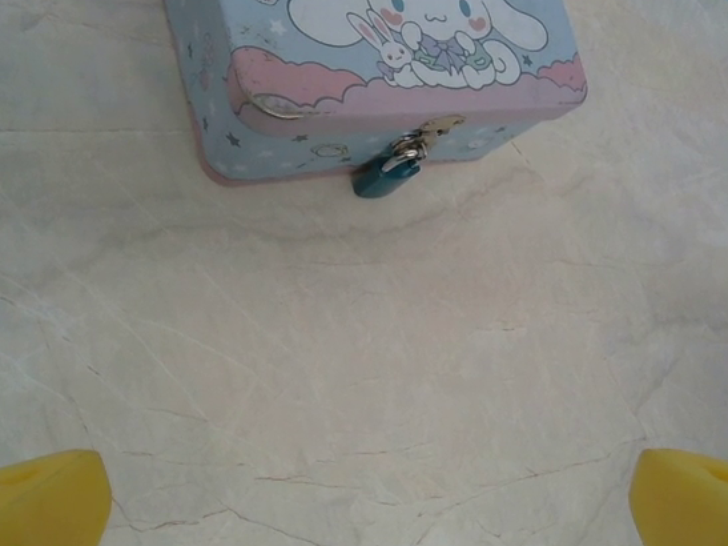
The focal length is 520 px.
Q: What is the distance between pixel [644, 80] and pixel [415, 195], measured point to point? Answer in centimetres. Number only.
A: 25.7
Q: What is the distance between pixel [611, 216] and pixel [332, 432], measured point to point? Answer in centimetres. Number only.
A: 24.8
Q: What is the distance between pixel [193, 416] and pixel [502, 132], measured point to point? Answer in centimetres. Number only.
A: 19.6
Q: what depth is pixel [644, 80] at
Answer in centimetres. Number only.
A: 41.1
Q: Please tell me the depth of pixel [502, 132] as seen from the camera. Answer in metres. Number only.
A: 0.262
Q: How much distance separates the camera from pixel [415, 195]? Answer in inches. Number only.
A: 11.2
